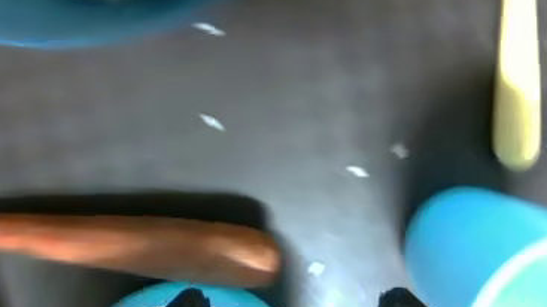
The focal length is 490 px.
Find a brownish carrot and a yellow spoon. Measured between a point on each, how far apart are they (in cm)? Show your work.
Brownish carrot: at (169, 248), depth ≈ 19.5 cm
Yellow spoon: at (516, 127), depth ≈ 22.0 cm
Offset across the image ≈ 16.0 cm
Depth offset = 22.0 - 19.5 = 2.5 cm
Straight-line distance = sqrt(offset across the image^2 + depth offset^2) = sqrt(16.0^2 + 2.5^2) = 16.2 cm
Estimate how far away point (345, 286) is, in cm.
23.1
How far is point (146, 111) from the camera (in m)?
0.206
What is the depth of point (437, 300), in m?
0.179
